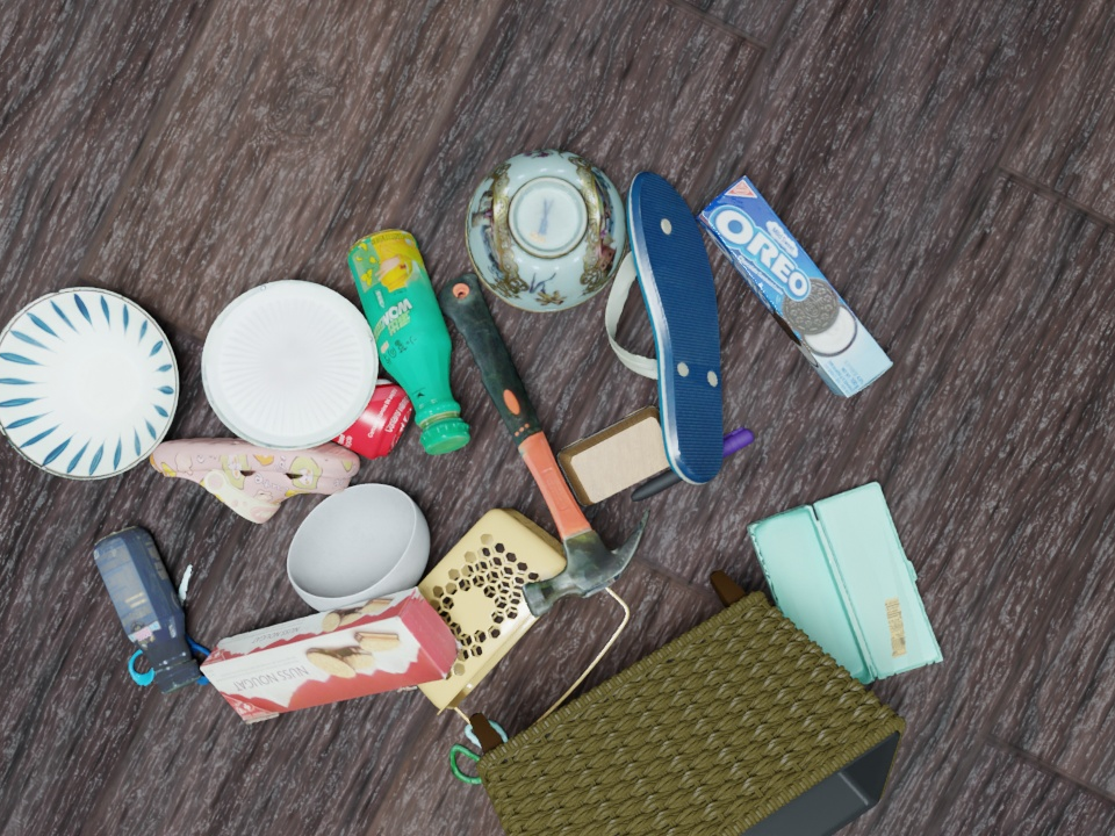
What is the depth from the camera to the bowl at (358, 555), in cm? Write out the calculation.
Edges: (288, 548), (430, 548)
Real span across the line of sight: about 13.3 cm
Span in the image = 430 - 288 = 142 px
Focal length: about 1070 px
Distance from the camera = focal length * real span / span in the image = 1070 * 13.3 / 142 = 100.2 cm
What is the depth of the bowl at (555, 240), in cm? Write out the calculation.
Edges: (550, 149), (550, 312)
Real span across the line of sight: about 15.2 cm
Span in the image = 312 - 149 = 163 px
Distance from the camera = focal length * real span / span in the image = 1070 * 15.2 / 163 = 99.8 cm
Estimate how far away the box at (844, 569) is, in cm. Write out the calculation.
Edges: (815, 502), (878, 679)
Real span across the line of sight: about 18.3 cm
Span in the image = sqrt((878 - 815)^2 + (679 - 502)^2) = 188 px
Distance from the camera = focal length * real span / span in the image = 1070 * 18.3 / 188 = 104.2 cm
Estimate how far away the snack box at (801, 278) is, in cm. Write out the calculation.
Edges: (719, 195), (868, 385)
Real span across the line of sight: about 22.9 cm
Span in the image = sqrt((868 - 719)^2 + (385 - 195)^2) = 241 px
Distance from the camera = focal length * real span / span in the image = 1070 * 22.9 / 241 = 101.7 cm
